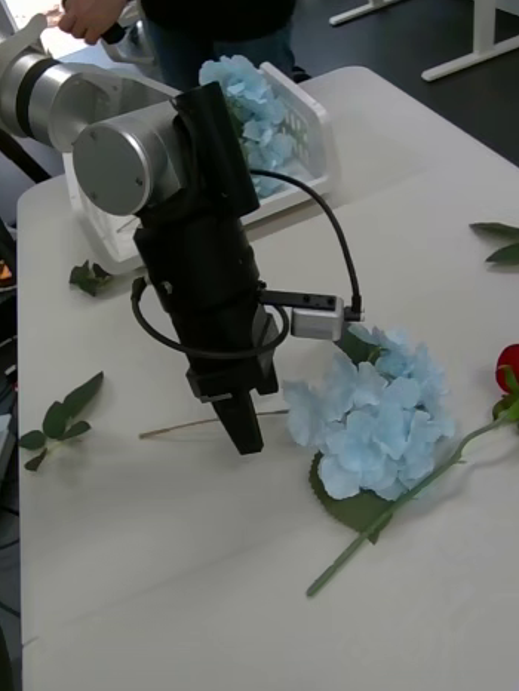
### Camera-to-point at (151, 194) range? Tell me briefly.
Around 41.8 cm.

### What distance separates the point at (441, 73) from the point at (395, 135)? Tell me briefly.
Roughly 197.5 cm in a straight line.

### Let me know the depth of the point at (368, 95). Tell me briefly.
I'd say 105.5 cm.

